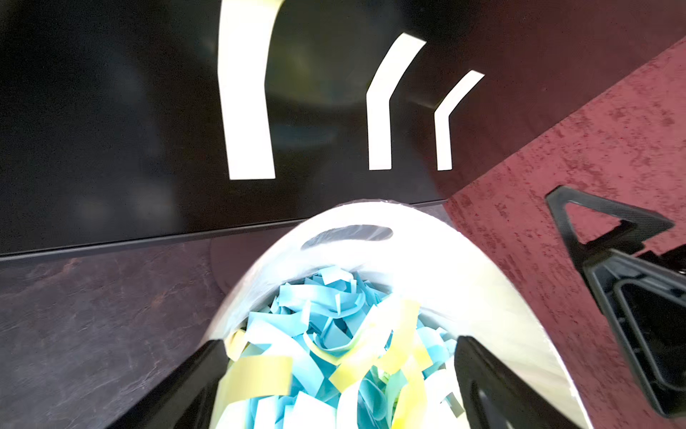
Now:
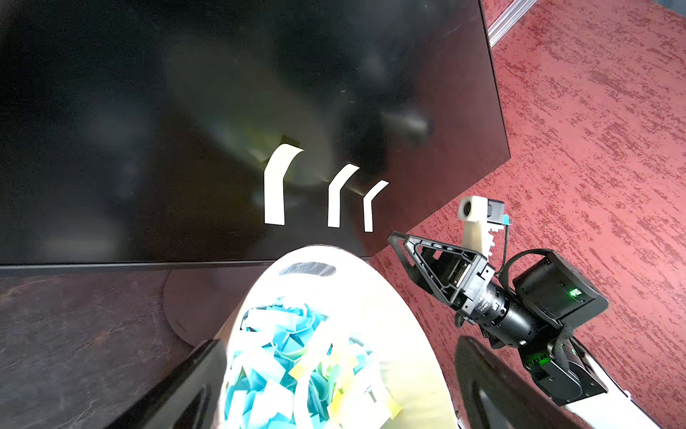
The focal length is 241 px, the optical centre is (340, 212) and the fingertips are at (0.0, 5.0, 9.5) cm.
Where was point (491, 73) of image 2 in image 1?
out of view
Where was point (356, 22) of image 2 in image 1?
out of view
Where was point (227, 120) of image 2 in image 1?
out of view
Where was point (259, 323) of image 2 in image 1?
[295, 300]
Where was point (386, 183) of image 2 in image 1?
[478, 75]
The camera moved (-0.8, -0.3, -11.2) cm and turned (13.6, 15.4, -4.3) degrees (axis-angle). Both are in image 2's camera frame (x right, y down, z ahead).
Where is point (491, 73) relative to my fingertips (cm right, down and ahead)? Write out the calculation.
Match in image 1: out of view, so can't triangulate
Depth by eye ~ 23.5 cm
Right of the camera ~ 14.7 cm
Down from the camera ~ -12.7 cm
Offset = (right, down, depth) - fingertips = (14.7, -12.7, 23.5) - (0.0, 5.0, 9.5) = (14.7, -17.7, 14.0) cm
If I closed now, would that point be between the fingertips? no
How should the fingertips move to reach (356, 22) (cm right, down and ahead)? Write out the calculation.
Match in image 1: out of view, so can't triangulate
Depth by eye ~ 14.4 cm
Right of the camera ~ 1.0 cm
Down from the camera ~ -10.7 cm
Offset = (right, down, depth) - fingertips = (1.0, -10.7, 14.4) - (0.0, 5.0, 9.5) = (1.0, -15.7, 4.9) cm
If I closed now, would that point be between the fingertips? no
